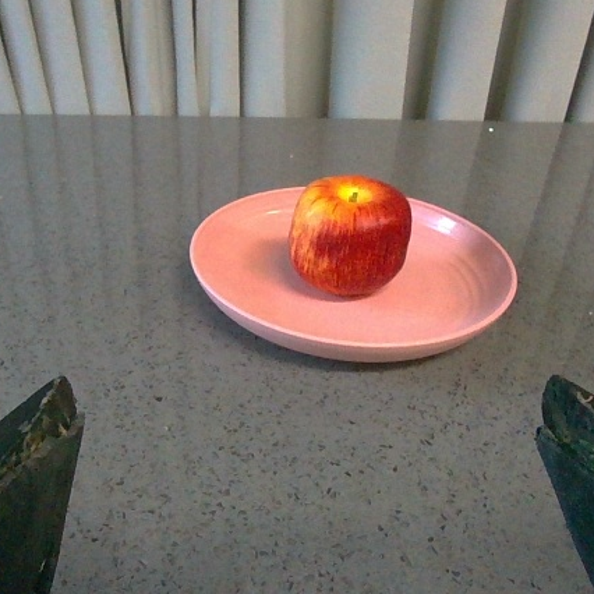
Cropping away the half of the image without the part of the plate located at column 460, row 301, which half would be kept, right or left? Right.
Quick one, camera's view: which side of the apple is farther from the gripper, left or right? Right.
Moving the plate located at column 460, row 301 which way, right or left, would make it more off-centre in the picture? Right.
